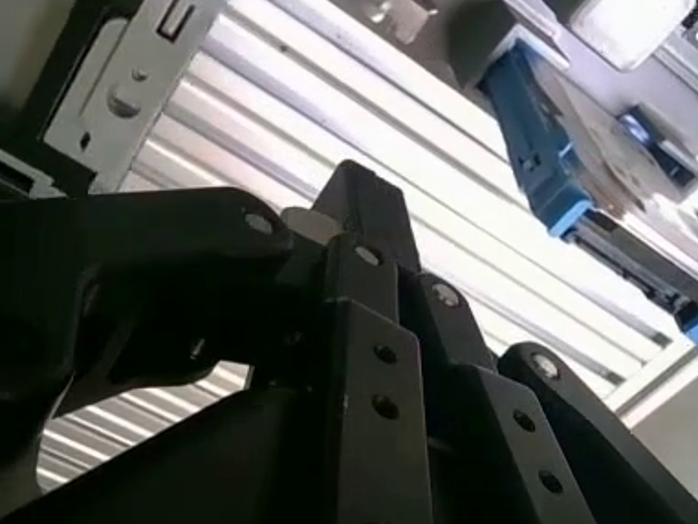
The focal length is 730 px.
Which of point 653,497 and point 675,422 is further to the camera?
point 675,422

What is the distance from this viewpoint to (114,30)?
17.8 centimetres

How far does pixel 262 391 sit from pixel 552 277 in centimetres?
36.9

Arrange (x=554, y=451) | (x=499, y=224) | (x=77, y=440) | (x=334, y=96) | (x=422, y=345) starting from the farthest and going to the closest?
(x=77, y=440) > (x=499, y=224) > (x=334, y=96) > (x=422, y=345) > (x=554, y=451)

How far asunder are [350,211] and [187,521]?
0.257ft

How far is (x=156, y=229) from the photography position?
0.096m

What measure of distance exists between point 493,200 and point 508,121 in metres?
0.125

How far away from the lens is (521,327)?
0.455 metres

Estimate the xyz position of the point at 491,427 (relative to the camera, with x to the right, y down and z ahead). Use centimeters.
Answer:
(1.7, 2.0, 8.9)

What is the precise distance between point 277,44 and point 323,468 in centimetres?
31.0

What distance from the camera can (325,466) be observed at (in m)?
0.070

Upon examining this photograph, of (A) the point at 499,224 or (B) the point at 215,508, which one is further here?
(A) the point at 499,224

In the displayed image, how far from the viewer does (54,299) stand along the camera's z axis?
0.078 meters

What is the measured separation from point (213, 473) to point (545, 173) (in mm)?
185

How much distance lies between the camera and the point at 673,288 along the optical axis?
0.807ft

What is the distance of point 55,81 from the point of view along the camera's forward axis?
186mm

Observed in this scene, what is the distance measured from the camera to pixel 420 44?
349 millimetres

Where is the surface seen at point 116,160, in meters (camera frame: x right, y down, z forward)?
(-0.064, -0.028, 0.197)

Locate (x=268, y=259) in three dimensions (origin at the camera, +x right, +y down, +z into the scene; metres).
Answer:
(-0.012, 0.000, 0.104)

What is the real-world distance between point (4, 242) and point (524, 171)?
195mm

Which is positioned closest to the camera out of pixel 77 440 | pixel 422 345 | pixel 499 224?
pixel 422 345

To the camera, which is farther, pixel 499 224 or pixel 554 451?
pixel 499 224

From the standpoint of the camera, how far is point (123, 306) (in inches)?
3.64
